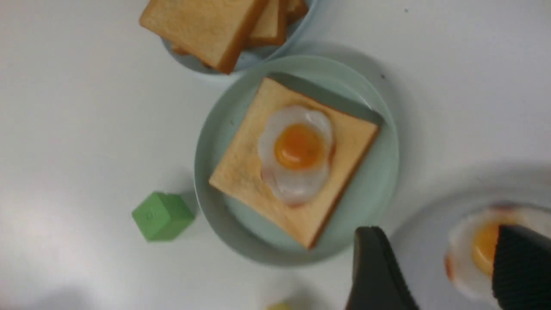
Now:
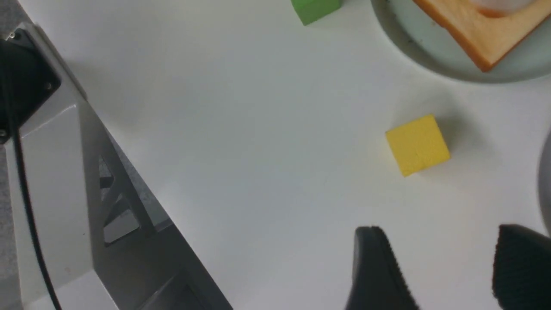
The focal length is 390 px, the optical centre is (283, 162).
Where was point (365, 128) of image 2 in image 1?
out of view
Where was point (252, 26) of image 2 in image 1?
[136, 251]
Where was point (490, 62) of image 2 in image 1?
[306, 244]
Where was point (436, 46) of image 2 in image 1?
[271, 235]
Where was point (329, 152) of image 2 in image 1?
out of view
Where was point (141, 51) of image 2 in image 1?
[60, 293]
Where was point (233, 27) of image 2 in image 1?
[122, 255]
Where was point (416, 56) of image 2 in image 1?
[256, 250]
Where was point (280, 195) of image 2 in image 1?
out of view
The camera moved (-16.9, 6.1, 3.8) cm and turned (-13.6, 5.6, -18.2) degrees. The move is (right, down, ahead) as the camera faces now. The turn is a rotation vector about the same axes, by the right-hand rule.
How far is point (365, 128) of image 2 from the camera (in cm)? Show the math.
Same point in image 1: out of view, so can't triangulate
Depth: about 32.0 cm
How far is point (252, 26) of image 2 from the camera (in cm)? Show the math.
Same point in image 1: (136, 251)
Lens distortion: small
Without the rotation = (136, 251) rotated by (13.6, -5.6, 18.2) degrees = (86, 102)
Parallax in x = 86 - 252 = -166 px
Pixels from centre = 86 - 283 = -197 px
Depth = (focal length * move right - pixels from centre * move ahead) / parallax = (390 * (-16.9) - (-197) * 3.8) / (-166) = (-6591 - (-748.6)) / (-166) = -5842.4 / (-166) = 35.2 cm
